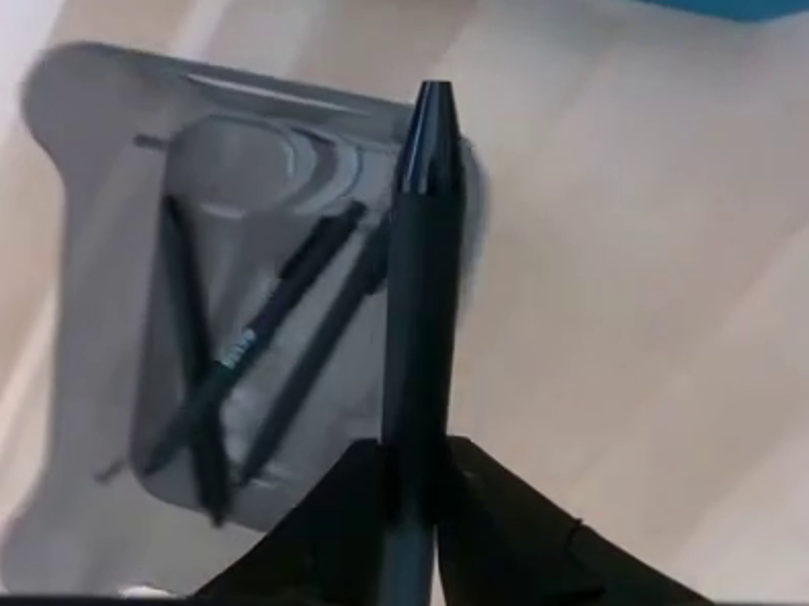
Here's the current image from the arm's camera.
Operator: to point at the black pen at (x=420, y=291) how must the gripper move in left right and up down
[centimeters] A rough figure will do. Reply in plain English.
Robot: To face the black pen at (x=420, y=291) head-on, the hand should translate 0 cm right and 3 cm up.
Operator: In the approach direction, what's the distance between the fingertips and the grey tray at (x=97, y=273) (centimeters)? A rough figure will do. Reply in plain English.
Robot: The remaining forward travel before the fingers are even with the grey tray at (x=97, y=273) is 15 cm.
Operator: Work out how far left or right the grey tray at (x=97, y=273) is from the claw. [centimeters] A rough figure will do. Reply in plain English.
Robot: Seen from the wrist camera, the grey tray at (x=97, y=273) is offset from the fingertips by 11 cm left.
